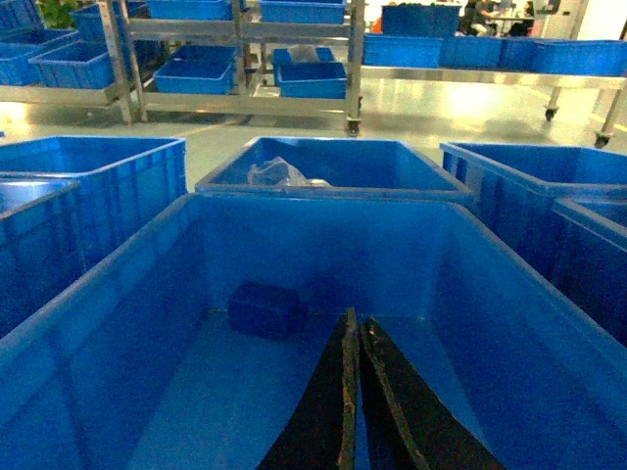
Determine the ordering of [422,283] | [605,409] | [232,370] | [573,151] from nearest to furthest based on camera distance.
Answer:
[605,409]
[232,370]
[422,283]
[573,151]

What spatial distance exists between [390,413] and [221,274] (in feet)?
1.470

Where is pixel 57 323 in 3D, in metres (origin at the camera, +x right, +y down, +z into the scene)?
(-0.151, 0.046, 0.222)

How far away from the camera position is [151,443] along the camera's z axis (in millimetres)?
329

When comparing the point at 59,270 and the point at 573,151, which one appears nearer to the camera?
the point at 59,270

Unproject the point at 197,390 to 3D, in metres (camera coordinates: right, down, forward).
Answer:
(-0.124, 0.145, 0.387)

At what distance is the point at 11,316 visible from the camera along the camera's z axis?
15.26 inches

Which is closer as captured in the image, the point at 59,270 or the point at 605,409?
the point at 605,409

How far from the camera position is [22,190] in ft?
1.676

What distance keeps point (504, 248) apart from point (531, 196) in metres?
0.235

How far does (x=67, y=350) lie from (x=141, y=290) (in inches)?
3.82

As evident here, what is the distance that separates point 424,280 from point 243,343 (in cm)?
23.1

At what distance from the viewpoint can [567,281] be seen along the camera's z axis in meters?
0.462

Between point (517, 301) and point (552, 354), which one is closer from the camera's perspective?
point (552, 354)

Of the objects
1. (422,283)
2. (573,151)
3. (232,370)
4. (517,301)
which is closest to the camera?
(517,301)

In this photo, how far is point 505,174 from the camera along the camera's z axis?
590 millimetres

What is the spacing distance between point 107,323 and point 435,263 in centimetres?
34.8

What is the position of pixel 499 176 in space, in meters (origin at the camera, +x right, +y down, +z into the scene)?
(0.280, -0.107, 0.624)

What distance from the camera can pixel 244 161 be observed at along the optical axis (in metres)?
0.730

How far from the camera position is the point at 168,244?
38.2cm

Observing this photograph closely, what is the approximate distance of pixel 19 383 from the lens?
19.4 centimetres

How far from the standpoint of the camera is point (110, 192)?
1.977ft
